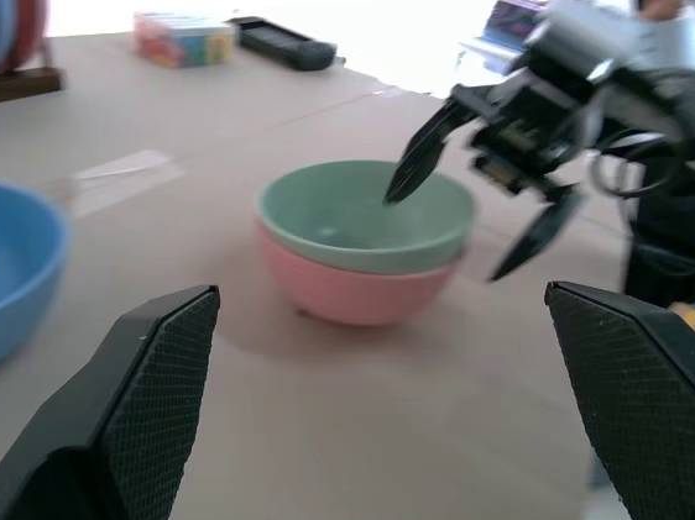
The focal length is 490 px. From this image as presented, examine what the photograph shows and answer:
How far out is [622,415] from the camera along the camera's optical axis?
0.078 metres

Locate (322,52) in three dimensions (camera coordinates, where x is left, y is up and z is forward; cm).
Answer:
(4.1, 33.0, 77.3)

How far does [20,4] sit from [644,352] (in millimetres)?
575

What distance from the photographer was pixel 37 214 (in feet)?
0.847

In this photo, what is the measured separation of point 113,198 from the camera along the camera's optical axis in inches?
14.63

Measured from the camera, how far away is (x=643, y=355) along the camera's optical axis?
0.071 meters

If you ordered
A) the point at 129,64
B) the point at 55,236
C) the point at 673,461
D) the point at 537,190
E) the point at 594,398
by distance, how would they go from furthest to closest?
1. the point at 129,64
2. the point at 537,190
3. the point at 55,236
4. the point at 594,398
5. the point at 673,461

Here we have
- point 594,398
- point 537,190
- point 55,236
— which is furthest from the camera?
point 537,190

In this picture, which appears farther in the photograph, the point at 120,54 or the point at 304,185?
the point at 120,54

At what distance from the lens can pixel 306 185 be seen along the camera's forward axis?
32.6 centimetres

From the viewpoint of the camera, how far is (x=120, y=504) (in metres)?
0.060

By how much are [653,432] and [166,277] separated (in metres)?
0.283

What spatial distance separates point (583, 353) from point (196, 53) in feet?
2.339

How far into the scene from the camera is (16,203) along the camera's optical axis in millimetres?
262

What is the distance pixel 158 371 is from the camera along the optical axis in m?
0.071

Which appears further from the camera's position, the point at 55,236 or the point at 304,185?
the point at 304,185

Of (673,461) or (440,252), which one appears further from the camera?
(440,252)

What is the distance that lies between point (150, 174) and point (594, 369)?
1.309ft

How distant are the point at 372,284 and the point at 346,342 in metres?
0.057

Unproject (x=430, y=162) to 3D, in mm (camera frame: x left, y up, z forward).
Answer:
(-51, 60, 302)

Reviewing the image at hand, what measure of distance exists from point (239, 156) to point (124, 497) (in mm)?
438

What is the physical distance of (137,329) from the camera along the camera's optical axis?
0.243 ft

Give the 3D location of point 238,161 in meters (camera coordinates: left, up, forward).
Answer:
(0.104, 0.093, 0.461)
